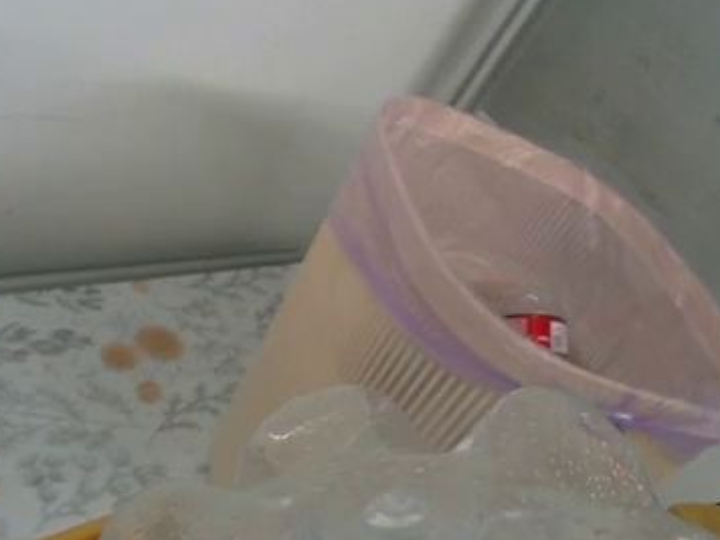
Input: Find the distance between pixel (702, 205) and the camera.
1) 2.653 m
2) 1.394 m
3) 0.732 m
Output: 3
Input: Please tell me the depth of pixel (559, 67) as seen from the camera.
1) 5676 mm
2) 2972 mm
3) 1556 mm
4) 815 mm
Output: 4
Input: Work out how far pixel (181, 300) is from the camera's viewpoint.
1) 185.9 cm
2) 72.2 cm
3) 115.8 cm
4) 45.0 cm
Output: 2
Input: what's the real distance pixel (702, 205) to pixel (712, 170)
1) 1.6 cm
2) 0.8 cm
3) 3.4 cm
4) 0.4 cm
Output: 3
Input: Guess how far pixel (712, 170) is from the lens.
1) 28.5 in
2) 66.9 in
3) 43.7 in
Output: 1
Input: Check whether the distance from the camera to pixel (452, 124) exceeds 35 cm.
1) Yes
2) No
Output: 1
